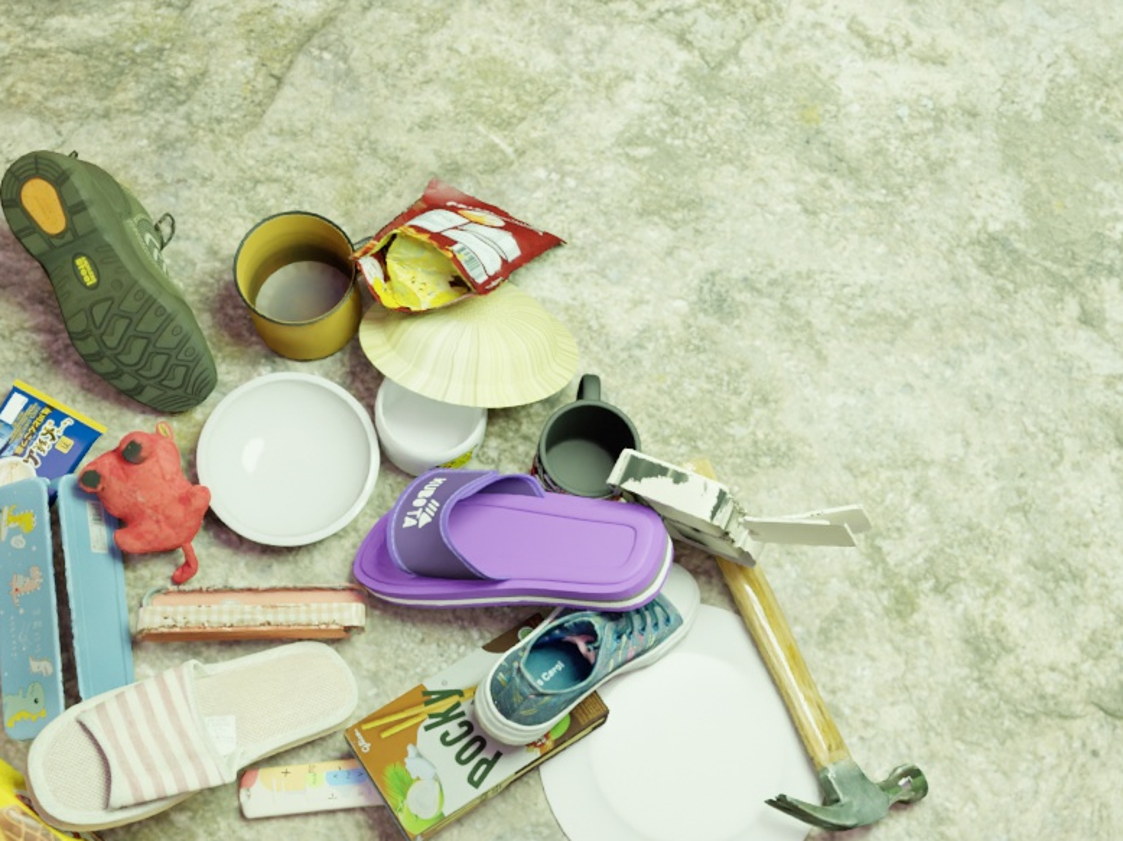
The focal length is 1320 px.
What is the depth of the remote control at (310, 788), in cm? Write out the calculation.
Edges: (238, 797), (373, 783)
Physical span across the line of sight ≈ 10.8 cm
Span in the image = √((373 - 238)² + (797 - 783)²) = 136 px
Depth = focal length × physical span / span in the image = 1320 × 10.8 / 136 = 104.8 cm
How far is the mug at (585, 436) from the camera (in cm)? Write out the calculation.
Edges: (600, 379), (545, 486)
Physical span across the line of sight ≈ 10.0 cm
Span in the image = √((600 - 545)² + (486 - 379)²) = 120 px
Depth = focal length × physical span / span in the image = 1320 × 10.0 / 120 = 110.0 cm
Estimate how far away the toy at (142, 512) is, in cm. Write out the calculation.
Edges: (112, 448), (194, 575)
Physical span across the line of sight ≈ 12.5 cm
Span in the image = √((194 - 112)² + (575 - 448)²) = 151 px
Depth = focal length × physical span / span in the image = 1320 × 12.5 / 151 = 109.3 cm
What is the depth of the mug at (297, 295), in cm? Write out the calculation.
Edges: (297, 211), (297, 360)
Physical span across the line of sight ≈ 12.7 cm
Span in the image = 360 - 211 = 149 px
Depth = focal length × physical span / span in the image = 1320 × 12.7 / 149 = 112.5 cm
